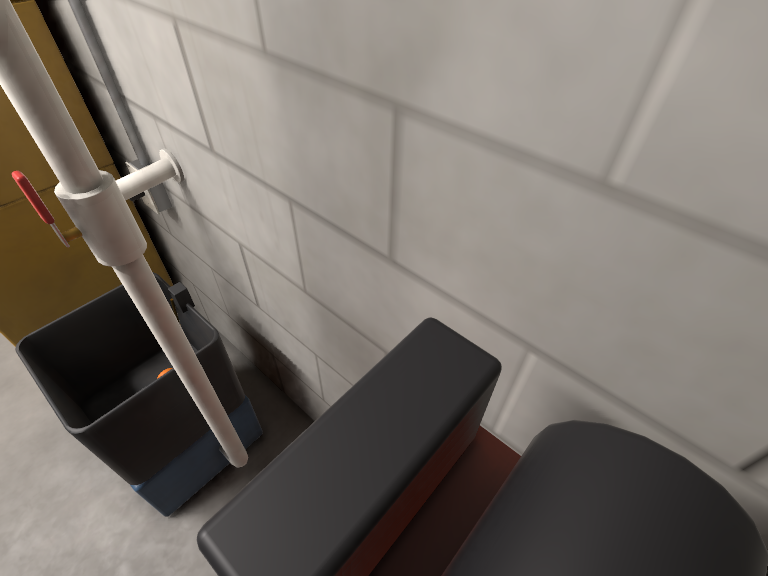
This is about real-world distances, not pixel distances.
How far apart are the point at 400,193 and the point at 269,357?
0.86m

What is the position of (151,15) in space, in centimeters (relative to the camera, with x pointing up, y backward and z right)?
(39.5, -61.5, -33.7)

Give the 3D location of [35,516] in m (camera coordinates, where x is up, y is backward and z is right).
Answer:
(-0.568, -1.056, -0.866)

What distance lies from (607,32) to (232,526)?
0.36 m

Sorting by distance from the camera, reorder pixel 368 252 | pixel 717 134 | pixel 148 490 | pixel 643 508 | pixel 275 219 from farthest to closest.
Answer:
pixel 148 490 → pixel 275 219 → pixel 368 252 → pixel 717 134 → pixel 643 508

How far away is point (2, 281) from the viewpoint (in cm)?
101.5

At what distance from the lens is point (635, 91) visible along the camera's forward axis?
266 mm

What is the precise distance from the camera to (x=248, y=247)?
33.48 inches

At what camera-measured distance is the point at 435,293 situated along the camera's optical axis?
0.52 m

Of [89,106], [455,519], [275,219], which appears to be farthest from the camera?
[89,106]

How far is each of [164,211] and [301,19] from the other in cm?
85.3

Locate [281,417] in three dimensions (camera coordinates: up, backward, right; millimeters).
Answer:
(-380, -1249, -301)

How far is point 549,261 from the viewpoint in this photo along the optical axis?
37.9cm

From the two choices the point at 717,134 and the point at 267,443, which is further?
the point at 267,443

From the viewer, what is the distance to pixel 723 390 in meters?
0.33

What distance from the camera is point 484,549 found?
9.13 inches

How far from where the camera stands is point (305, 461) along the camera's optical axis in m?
0.25

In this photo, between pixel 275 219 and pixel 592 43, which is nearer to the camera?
pixel 592 43

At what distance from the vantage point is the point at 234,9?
48.3cm

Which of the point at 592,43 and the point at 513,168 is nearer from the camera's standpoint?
the point at 592,43

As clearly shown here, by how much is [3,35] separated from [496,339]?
0.54 metres

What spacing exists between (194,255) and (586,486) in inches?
44.29

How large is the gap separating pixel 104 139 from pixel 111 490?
920 millimetres
